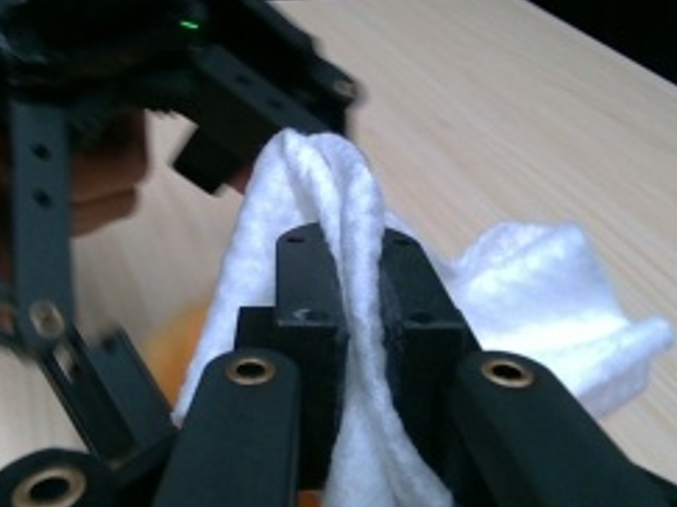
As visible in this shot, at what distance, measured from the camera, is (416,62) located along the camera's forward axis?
19.49 inches

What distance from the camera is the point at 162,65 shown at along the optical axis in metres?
0.141

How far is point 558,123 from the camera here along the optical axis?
1.497ft

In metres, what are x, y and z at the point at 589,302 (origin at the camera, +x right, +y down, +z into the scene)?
(0.037, 0.007, 0.094)

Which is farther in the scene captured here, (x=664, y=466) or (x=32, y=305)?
(x=664, y=466)

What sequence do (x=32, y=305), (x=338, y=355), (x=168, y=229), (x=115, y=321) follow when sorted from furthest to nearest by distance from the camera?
1. (x=168, y=229)
2. (x=115, y=321)
3. (x=32, y=305)
4. (x=338, y=355)

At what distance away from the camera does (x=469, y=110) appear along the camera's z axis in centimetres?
44.8

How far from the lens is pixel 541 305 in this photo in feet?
0.308

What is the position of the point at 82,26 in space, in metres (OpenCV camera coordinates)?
(-0.055, -0.049, 0.123)

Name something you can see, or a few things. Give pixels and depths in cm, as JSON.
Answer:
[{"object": "crumpled white wipe", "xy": [511, 299], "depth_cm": 9.5}]

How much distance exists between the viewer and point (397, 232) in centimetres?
9.9

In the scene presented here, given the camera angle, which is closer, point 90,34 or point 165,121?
point 90,34

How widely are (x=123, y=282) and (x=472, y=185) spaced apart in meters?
0.215

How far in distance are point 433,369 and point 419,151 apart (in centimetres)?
33.2

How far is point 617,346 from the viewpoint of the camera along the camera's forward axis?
0.091m

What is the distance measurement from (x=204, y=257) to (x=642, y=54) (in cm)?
159.2

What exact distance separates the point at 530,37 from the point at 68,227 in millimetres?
557

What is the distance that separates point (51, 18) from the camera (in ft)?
0.390
